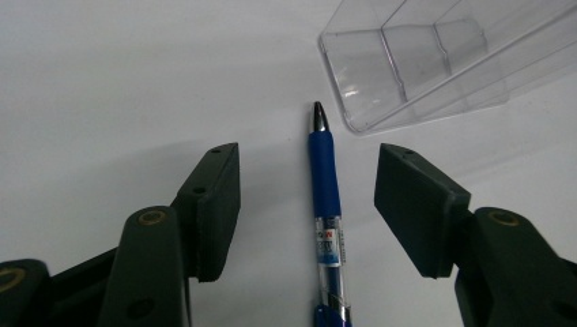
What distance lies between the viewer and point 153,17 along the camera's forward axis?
0.135 meters

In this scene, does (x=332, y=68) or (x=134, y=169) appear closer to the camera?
(x=134, y=169)

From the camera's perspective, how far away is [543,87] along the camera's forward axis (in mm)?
201

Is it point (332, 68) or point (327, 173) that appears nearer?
point (327, 173)

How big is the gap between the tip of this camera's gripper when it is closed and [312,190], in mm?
28

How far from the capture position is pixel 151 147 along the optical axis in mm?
122

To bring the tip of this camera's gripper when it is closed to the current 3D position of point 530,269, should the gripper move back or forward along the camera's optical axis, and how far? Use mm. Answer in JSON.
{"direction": "back", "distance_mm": 56}

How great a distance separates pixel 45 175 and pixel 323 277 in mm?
114

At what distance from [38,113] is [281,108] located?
0.097 m

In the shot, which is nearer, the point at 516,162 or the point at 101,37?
the point at 101,37

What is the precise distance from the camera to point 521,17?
0.211m

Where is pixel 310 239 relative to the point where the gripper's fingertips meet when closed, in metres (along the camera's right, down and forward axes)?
(0.000, 0.032, 0.021)

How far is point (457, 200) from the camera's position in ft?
0.237

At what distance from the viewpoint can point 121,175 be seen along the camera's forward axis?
11.6cm

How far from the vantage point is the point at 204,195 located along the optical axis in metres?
0.070

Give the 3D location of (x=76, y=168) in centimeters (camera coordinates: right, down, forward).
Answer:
(-8.1, 0.2, 11.2)

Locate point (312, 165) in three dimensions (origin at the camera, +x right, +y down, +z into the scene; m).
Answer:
(0.011, 0.001, 0.136)

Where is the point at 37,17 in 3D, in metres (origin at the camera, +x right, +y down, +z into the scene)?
(-0.103, -0.060, 0.120)

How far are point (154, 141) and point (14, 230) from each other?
55 millimetres

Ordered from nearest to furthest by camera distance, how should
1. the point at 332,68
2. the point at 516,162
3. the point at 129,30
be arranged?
1. the point at 129,30
2. the point at 332,68
3. the point at 516,162

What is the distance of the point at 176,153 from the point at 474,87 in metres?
0.171

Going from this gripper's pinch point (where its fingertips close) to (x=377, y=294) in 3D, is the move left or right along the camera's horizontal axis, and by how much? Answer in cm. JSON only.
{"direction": "right", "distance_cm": 3.1}

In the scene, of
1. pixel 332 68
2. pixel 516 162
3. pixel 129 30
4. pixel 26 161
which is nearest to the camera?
pixel 26 161

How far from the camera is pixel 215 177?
0.078 metres

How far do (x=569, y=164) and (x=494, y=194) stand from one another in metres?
0.075

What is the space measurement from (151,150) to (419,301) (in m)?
0.140

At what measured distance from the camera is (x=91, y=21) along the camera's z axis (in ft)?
0.414
